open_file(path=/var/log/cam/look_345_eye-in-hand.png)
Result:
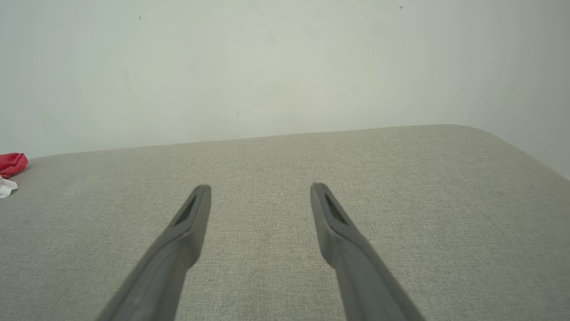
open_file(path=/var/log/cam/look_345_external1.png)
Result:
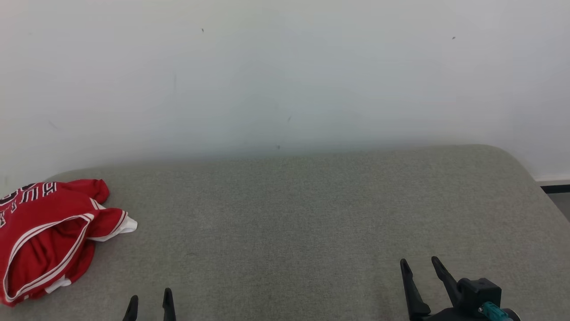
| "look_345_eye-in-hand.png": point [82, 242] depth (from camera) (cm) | 26.1 |
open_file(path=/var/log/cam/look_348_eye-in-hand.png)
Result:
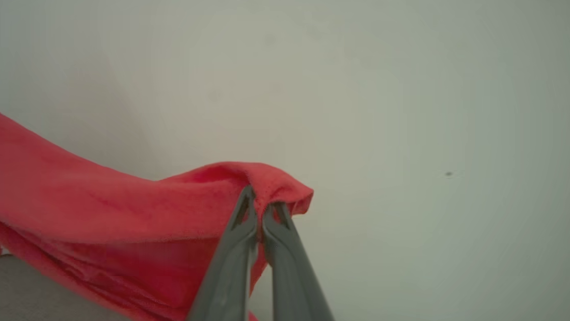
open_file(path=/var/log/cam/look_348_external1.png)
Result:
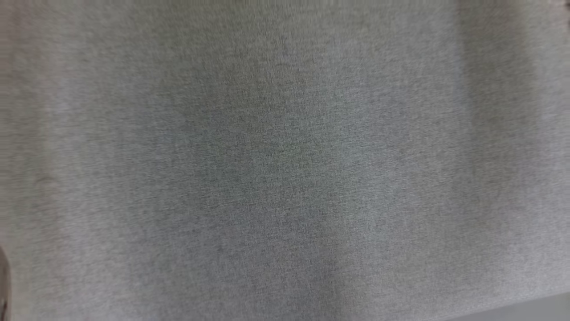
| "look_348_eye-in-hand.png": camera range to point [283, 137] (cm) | 31.6 |
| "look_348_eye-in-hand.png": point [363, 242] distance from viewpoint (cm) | 34.9 |
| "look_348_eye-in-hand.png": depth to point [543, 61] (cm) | 27.0 |
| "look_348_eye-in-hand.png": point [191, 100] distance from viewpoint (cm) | 31.3 |
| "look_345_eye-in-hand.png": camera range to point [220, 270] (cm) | 22.5 |
